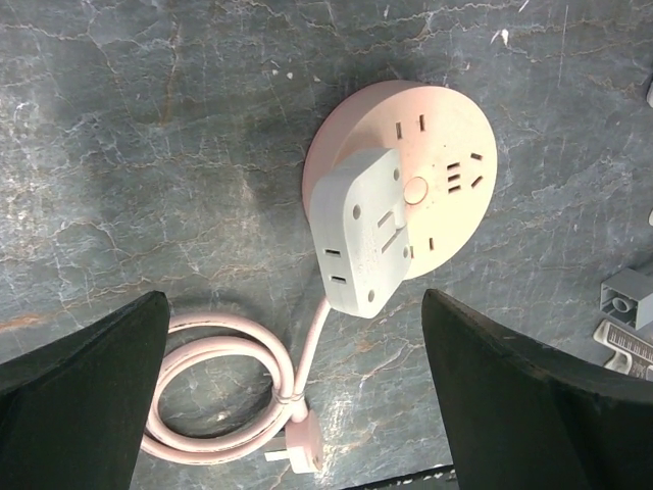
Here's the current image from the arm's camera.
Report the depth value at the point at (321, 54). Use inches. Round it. The depth is 8 inches.
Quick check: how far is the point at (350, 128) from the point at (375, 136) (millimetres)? It's about 13 millimetres.
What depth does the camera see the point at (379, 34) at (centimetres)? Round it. It's 21 centimetres away.
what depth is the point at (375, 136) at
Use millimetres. That's 201 millimetres.
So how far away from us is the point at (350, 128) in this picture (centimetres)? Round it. 20 centimetres.
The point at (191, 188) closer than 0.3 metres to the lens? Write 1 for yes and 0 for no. 1
